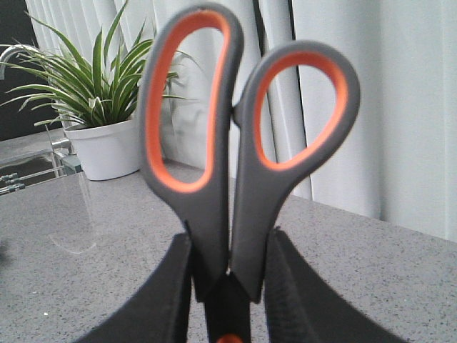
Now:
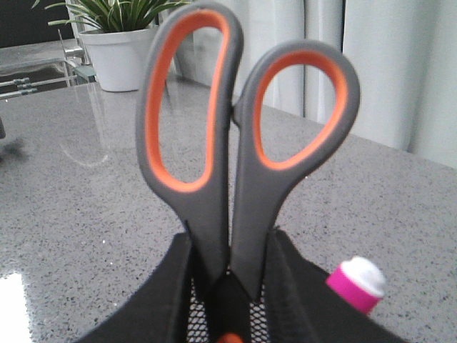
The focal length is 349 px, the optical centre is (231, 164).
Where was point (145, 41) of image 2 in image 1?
[127, 131]
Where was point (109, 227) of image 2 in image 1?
hidden
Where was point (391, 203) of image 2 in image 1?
[367, 277]
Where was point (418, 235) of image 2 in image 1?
[394, 310]
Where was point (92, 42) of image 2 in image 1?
[77, 137]
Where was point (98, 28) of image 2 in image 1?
[83, 123]
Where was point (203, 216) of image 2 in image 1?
moved
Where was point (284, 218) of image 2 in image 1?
hidden
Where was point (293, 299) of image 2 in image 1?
on the gripper
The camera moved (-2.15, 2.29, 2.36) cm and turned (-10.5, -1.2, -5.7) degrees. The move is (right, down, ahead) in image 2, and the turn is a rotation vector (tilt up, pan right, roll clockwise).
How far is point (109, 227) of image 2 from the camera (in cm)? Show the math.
Match in image 1: hidden, so can't triangulate
Depth ≈ 33.7 cm
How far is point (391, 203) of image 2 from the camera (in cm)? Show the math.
Match in image 1: (367, 277)
Lens distortion: small
Corrected for the turn = (367, 277) rotated by (10.5, 1.2, 5.7) degrees = (361, 223)
Shift in x = 361 - 391 = -30 px
Pixels from centre = 361 - 231 = 130 px
Depth = (focal length * move right - pixels from centre * move ahead) / shift = (349 * (-2.15) - 130 * 2.36) / (-30) = (-750.35 - 306.8) / (-30) = -1057.15 / (-30) = 35.2 cm
